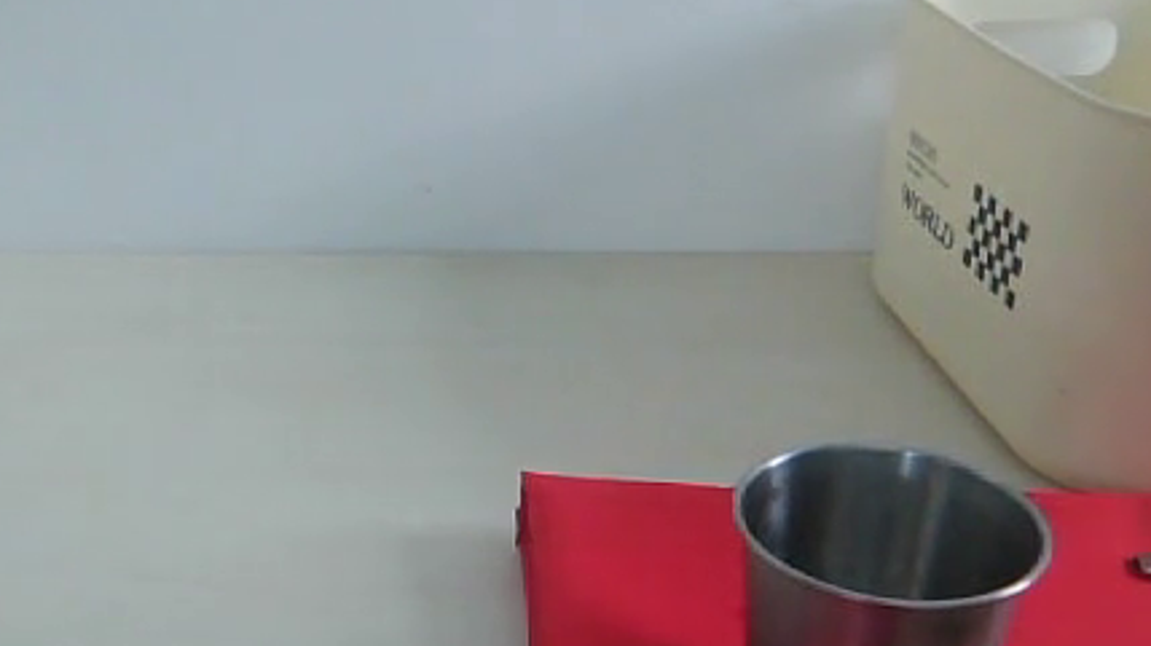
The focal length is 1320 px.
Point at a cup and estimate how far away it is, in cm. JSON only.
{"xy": [894, 558], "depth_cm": 35.7}
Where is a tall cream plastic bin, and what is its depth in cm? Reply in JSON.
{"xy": [1125, 242], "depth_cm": 43.2}
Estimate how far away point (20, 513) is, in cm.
47.0
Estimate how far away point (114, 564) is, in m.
0.444
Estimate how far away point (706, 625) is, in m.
0.404
